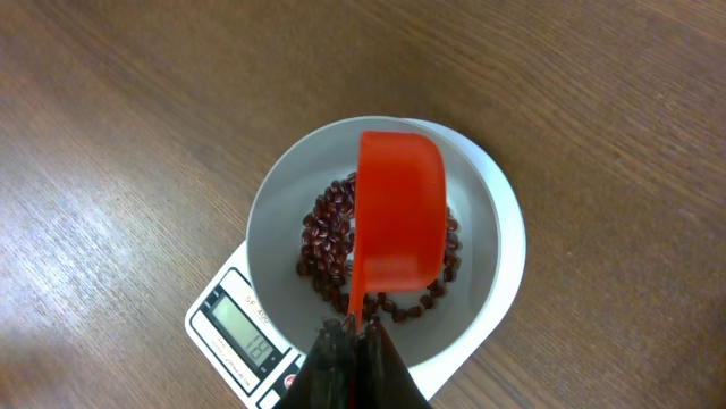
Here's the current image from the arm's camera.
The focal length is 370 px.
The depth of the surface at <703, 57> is 0.234 m.
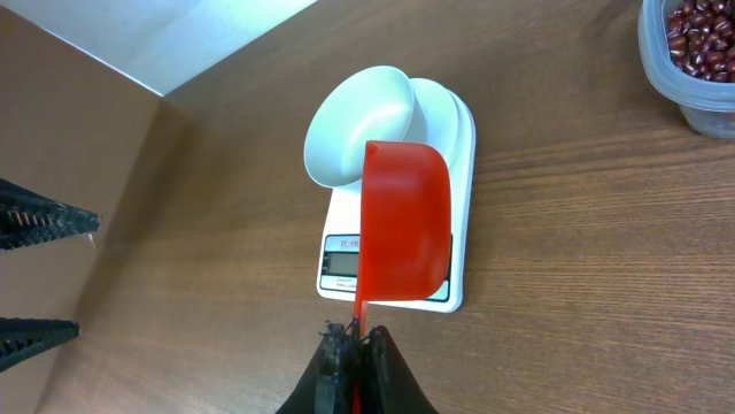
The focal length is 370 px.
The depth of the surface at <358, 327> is 0.090 m.
